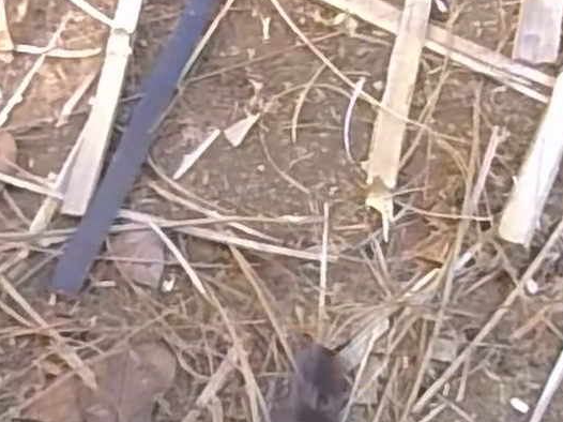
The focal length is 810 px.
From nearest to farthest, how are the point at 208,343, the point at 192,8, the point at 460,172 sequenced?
the point at 208,343
the point at 460,172
the point at 192,8

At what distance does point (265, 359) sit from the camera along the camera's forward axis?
0.632m

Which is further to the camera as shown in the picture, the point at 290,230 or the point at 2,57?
the point at 2,57

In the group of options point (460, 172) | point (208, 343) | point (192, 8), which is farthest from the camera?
point (192, 8)

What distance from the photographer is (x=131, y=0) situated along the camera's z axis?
804mm

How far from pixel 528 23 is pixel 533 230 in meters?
0.234

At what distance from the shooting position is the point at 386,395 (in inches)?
24.13

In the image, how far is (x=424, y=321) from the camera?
628 millimetres

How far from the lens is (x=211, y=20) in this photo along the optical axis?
0.779 m

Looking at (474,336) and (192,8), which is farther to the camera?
(192,8)

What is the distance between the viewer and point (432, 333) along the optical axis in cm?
63.0

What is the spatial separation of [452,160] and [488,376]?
7.67 inches

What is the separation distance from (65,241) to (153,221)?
0.071 meters

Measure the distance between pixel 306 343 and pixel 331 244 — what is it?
0.085m

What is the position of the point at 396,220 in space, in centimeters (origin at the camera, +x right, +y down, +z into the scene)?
(9.7, 0.7, 67.9)

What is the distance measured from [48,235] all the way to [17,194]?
0.053 m

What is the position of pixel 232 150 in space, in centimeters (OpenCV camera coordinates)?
(-4.3, -5.4, 71.6)

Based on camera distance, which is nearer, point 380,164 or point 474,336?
point 474,336

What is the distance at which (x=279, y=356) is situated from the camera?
63.1 centimetres

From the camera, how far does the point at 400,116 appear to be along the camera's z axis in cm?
73.3

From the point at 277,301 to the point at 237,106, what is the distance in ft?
0.644

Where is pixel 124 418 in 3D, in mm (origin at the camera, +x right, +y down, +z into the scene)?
(-109, 144, 585)

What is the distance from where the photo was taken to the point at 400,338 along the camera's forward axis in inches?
24.43
